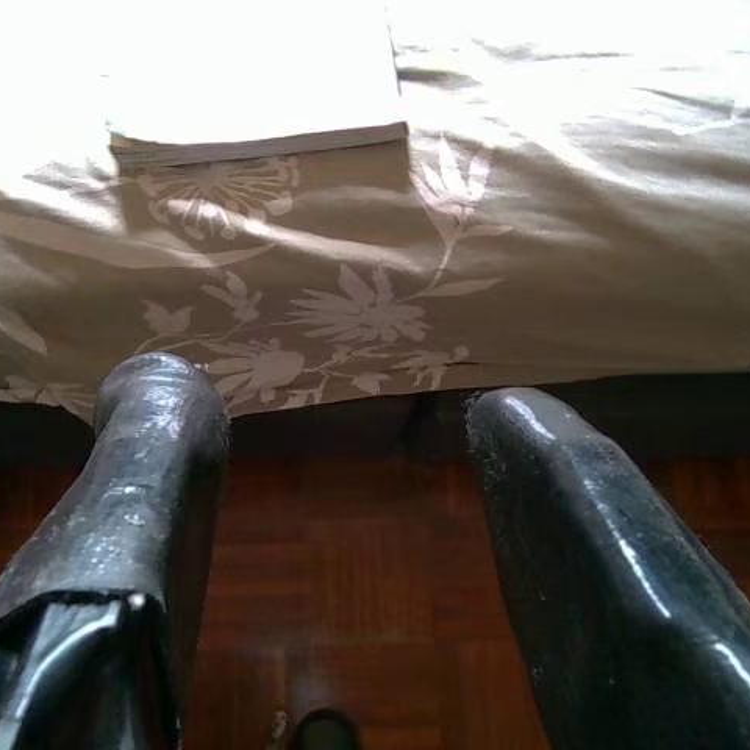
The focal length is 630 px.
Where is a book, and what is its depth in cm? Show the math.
Location: (214, 78)
Edge pixels: (108, 83), (397, 83)
Size in the image = 397 - 108 = 289 px
True size ≈ 13.7 cm
Depth = focal length · true size / size in the image = 630 · 13.7 / 289 = 29.9 cm
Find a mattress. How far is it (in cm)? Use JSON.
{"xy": [603, 202], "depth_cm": 30.4}
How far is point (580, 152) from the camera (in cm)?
29.9
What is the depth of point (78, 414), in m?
0.414
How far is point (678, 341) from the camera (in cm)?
38.6
